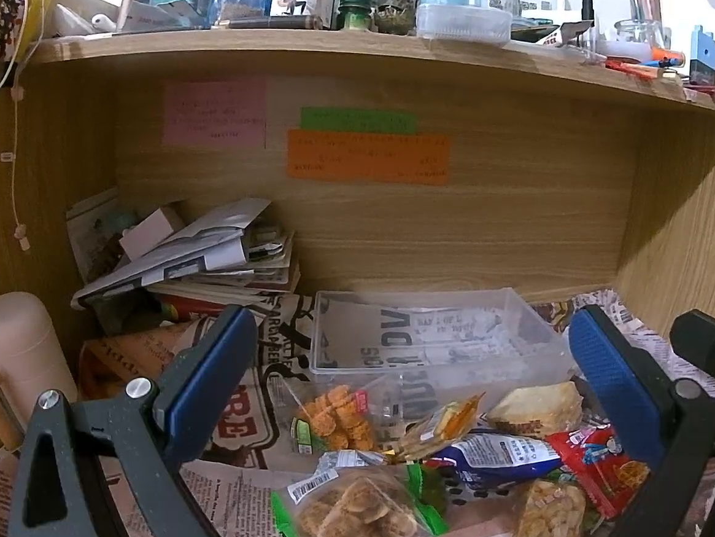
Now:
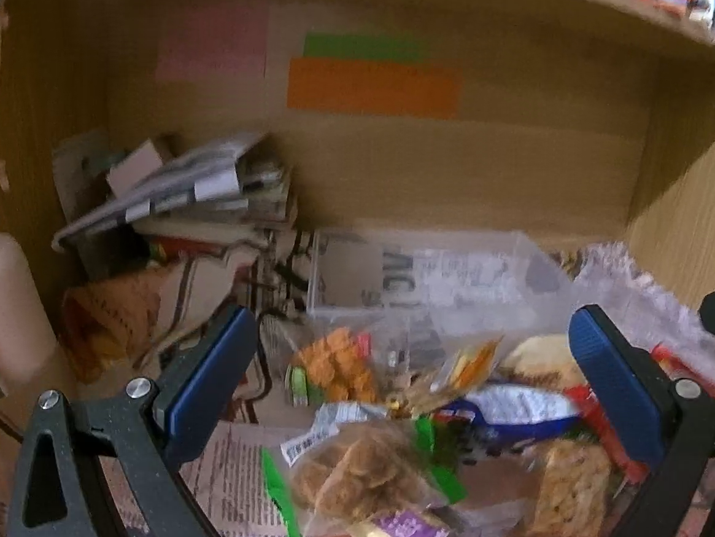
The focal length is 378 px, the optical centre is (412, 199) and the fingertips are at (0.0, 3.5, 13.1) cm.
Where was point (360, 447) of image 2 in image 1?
[356, 488]
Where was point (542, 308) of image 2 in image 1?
[532, 358]
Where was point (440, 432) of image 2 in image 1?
[429, 476]
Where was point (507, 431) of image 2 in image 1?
[490, 474]
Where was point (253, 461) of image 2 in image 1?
[262, 501]
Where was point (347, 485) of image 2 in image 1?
[345, 521]
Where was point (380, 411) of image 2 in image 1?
[377, 457]
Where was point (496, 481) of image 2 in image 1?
[482, 518]
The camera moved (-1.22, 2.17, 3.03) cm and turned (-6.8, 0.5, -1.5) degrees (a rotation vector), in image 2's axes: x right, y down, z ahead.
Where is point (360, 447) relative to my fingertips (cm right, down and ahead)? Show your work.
Same point in image 1: (356, 488)
Lens distortion: too large to triangulate
Estimated depth ≈ 16.2 cm
Right of the camera ≈ -2.7 cm
Down from the camera ≈ 12.7 cm
Offset = (right, down, depth) - fingertips = (-2.7, 12.7, 16.2) - (0.0, 3.5, 13.1) = (-2.7, 9.2, 3.1) cm
Is that point where the fingertips would close? no
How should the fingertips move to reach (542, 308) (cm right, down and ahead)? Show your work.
Same point in image 1: (532, 358)
Lens distortion: too large to triangulate
Estimated depth ≈ 31.9 cm
Right of the camera ≈ 11.8 cm
Down from the camera ≈ 9.8 cm
Offset = (right, down, depth) - fingertips = (11.8, 9.8, 31.9) - (0.0, 3.5, 13.1) = (11.8, 6.3, 18.8) cm
Is that point where the fingertips would close? no
